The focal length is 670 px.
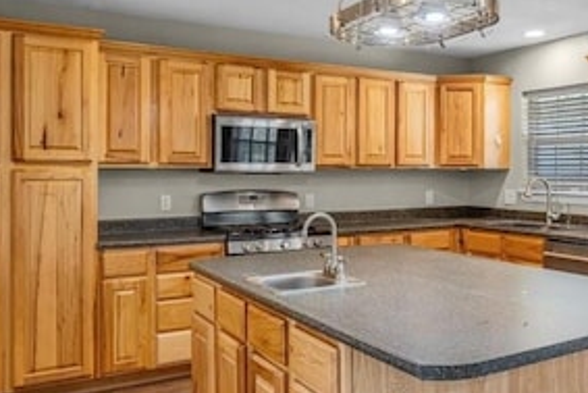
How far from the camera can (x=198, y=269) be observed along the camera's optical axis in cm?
322

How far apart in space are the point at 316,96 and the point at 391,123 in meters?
0.74

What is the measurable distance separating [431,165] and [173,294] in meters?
2.50

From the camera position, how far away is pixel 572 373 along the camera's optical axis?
90.5 inches

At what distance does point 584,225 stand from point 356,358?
365cm

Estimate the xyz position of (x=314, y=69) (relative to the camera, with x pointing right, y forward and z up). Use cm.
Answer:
(18, 529, 100)

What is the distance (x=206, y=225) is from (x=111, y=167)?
2.65 feet

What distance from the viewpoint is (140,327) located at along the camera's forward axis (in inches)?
179

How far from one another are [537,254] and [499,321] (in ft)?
9.84

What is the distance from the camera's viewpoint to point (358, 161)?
18.2ft

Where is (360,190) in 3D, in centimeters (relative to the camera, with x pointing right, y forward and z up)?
(61, 591, 6)

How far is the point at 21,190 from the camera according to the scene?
14.0 ft

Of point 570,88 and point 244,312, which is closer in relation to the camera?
point 244,312

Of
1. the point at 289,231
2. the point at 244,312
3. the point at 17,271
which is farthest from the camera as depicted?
the point at 289,231

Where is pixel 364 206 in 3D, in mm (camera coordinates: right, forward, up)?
(647, 5919, -92)

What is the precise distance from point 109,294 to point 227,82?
1.67 meters

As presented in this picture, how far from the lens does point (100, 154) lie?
4.68 metres

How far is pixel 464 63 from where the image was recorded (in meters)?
6.38

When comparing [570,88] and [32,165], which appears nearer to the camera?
[32,165]

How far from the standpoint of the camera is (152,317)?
15.0 feet

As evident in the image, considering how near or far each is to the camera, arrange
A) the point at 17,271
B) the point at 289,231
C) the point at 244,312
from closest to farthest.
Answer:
the point at 244,312 < the point at 17,271 < the point at 289,231

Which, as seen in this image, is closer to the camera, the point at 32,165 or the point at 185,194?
the point at 32,165

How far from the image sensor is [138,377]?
4.69 meters
